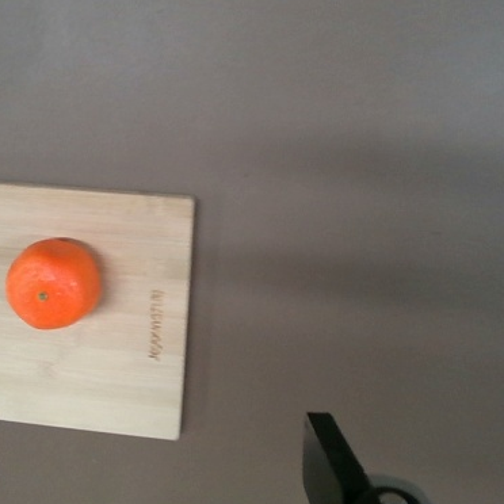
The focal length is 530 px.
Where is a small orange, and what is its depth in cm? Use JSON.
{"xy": [53, 278], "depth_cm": 40.9}
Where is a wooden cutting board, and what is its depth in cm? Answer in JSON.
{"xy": [105, 373], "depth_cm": 49.5}
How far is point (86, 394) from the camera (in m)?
0.50
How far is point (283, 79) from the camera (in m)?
0.42
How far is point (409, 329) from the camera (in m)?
0.47
